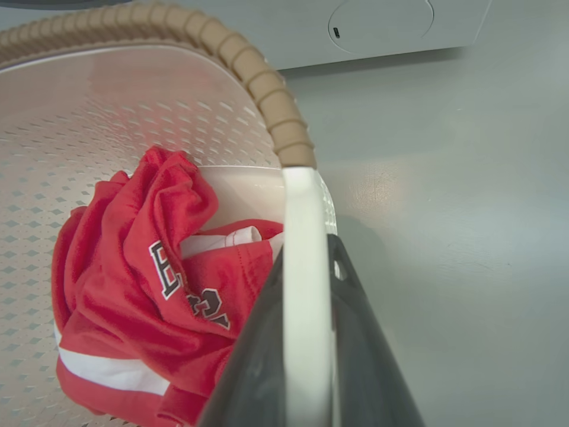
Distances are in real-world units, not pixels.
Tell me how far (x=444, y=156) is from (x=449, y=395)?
239mm

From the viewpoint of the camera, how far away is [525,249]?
0.855ft

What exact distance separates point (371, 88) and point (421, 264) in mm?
173

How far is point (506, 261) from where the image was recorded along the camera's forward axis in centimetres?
26.1

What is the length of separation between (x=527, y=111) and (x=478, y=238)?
138 mm

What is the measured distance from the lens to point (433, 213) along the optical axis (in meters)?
0.266

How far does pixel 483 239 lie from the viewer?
0.263 meters

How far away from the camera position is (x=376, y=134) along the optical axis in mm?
283

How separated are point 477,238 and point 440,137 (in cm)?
10.4

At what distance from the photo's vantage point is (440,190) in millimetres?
267

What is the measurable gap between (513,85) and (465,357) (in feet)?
0.909

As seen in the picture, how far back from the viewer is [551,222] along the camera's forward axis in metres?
0.262

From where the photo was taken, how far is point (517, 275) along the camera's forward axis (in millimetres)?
258

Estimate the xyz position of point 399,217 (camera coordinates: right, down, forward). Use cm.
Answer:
(11.1, 0.3, 27.3)

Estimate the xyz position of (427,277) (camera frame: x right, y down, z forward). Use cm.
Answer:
(13.6, 6.1, 26.1)

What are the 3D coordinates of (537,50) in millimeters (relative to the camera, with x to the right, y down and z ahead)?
(271, -177, 288)

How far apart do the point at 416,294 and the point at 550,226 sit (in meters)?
0.159

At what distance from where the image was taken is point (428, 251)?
0.262 meters
